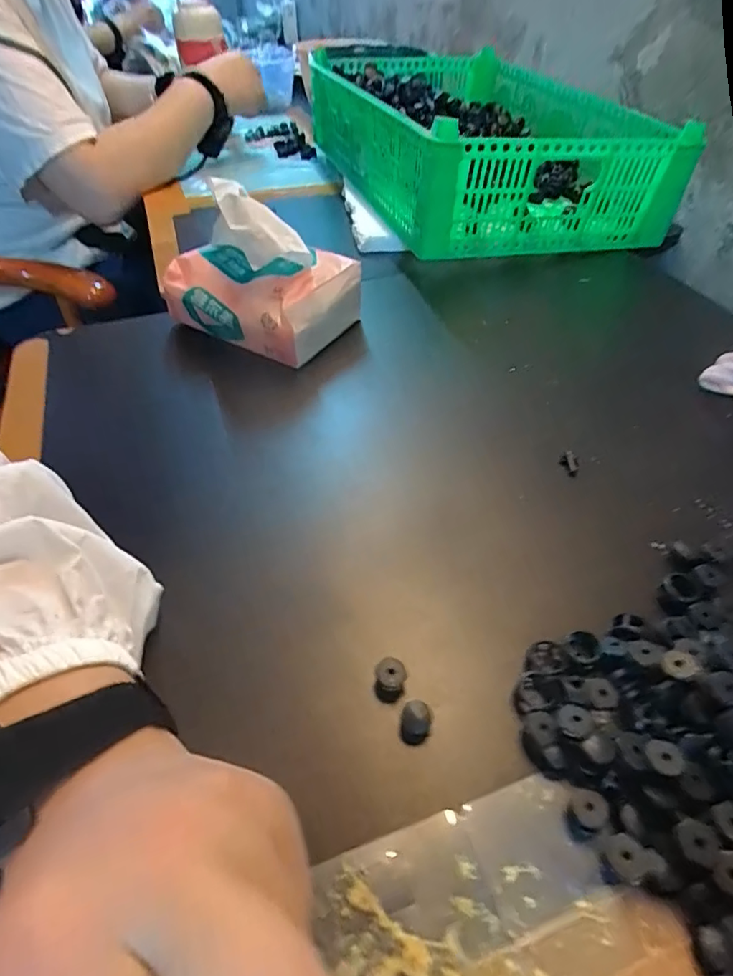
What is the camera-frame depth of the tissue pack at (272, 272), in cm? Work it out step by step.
Edges: (178, 254), (343, 334)
Physical size across the view ≈ 14.7 cm
Apparent size = √((343 − 178)² + (334 − 254)²) = 183 px
Focal length ≈ 520 px
Distance = focal length × physical size / apparent size = 520 × 14.7 / 183 = 41.8 cm
